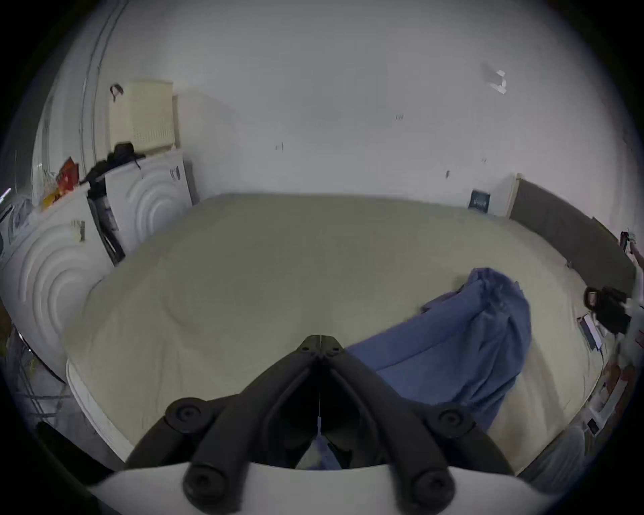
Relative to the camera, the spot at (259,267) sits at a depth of 426 millimeters.
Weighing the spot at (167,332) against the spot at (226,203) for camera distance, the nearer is the spot at (167,332).
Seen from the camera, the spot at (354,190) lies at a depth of 1013 millimeters.
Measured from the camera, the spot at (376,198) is 972 millimeters away.
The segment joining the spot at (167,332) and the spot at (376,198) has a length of 1029 millimeters.
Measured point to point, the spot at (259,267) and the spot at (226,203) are 662 millimeters apart.
